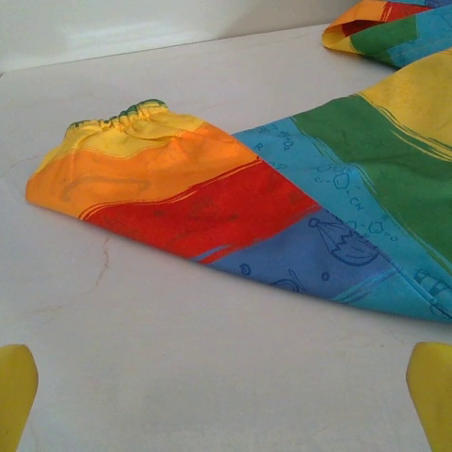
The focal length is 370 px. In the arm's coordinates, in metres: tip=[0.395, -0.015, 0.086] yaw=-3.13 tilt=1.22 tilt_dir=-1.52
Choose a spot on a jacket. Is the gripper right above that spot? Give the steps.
Jacket: at (317, 188)
Spot straight below the gripper: (242, 440)
Gap right in the picture ≈ 0.051 m
Gap up in the picture ≈ 0.123 m
Picture right, in the arm's axes = (cos(yaw), sin(yaw)) = (cos(-3.13), sin(-3.13)) = (-1.000, -0.012)
Picture up, in the arm's axes = (-sin(yaw), cos(yaw)) = (0.012, -1.000)
Move = gap right × picture right + gap up × picture up = 0.051 × (-1.000, -0.012) + 0.123 × (0.012, -1.000) = (-0.050, -0.124) m
Goal = tip + move = (0.395, -0.015) + (-0.050, -0.124) = (0.345, -0.139) m
Length of the move = √((-0.050)² + (-0.124)²) = 0.134 m
Lined up (within 0.02 m)? 0.134 ≥ 0.02, so no
